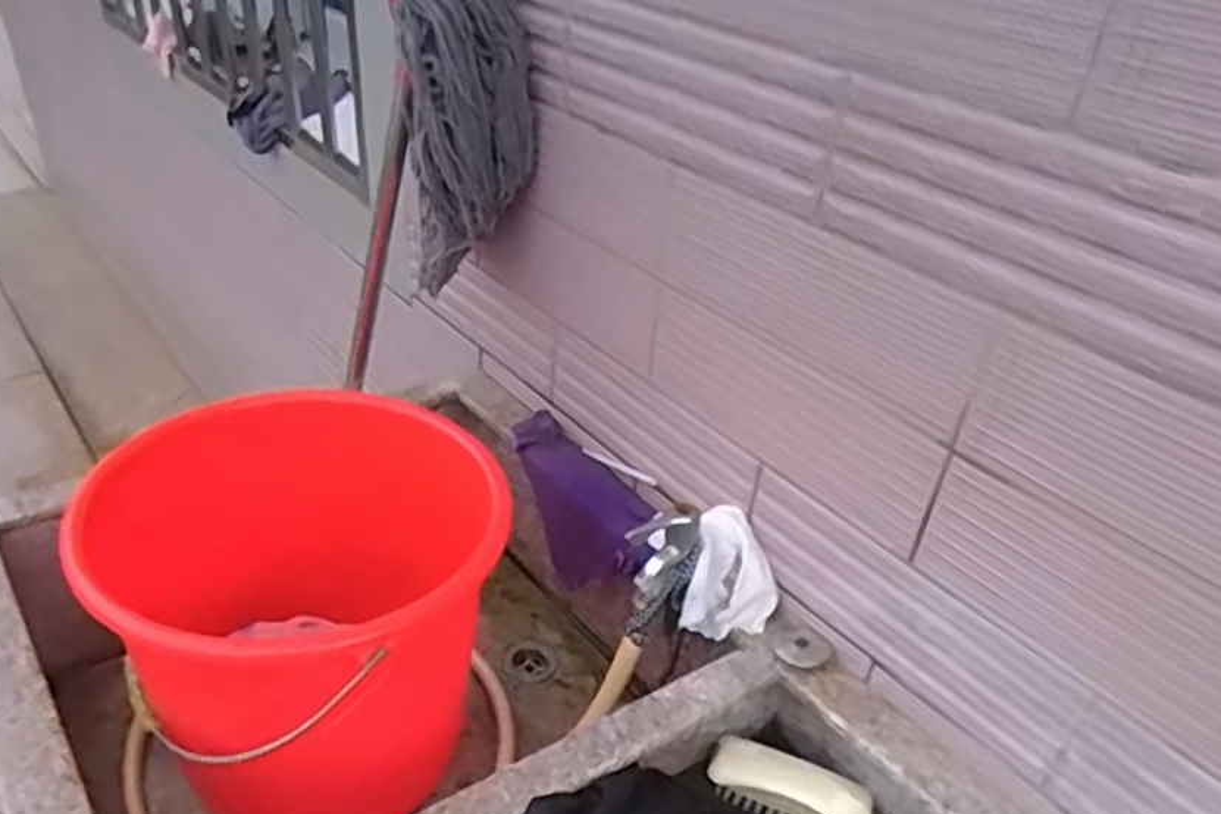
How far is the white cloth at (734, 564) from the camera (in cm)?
79.5
